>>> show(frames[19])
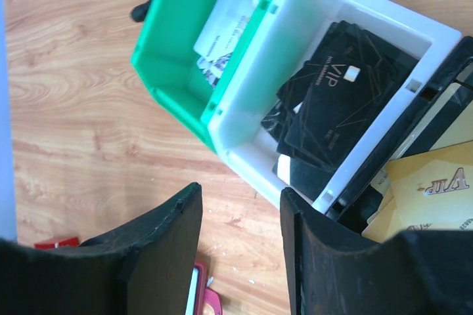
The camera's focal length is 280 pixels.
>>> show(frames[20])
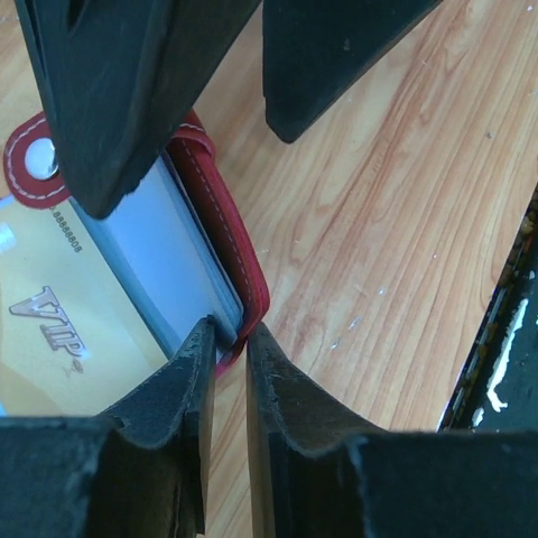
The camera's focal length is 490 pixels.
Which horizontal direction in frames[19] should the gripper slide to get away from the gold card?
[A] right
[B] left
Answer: B
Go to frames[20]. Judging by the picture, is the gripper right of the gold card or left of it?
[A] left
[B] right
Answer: B
